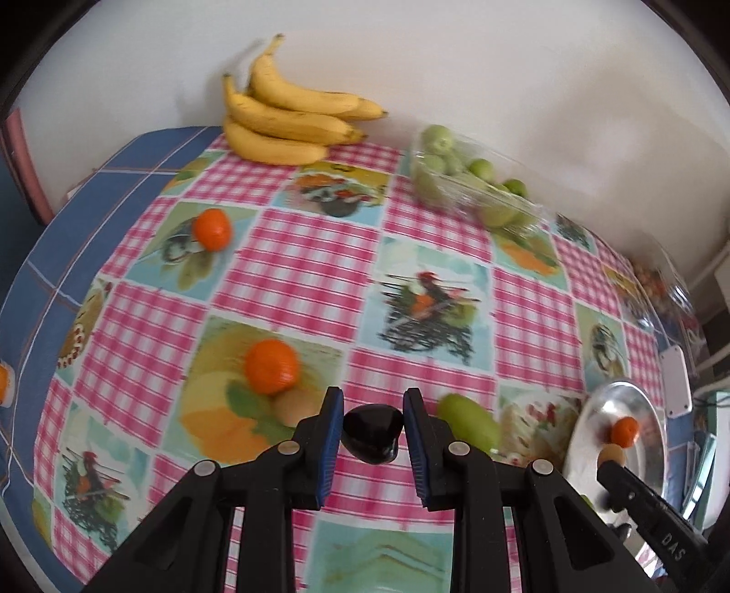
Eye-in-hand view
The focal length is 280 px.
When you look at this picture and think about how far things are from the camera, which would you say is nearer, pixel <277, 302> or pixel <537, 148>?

pixel <277, 302>

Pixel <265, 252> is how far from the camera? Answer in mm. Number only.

240

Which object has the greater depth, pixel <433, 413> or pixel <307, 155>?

pixel <307, 155>

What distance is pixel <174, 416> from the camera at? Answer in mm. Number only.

161

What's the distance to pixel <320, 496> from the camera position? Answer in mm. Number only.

63

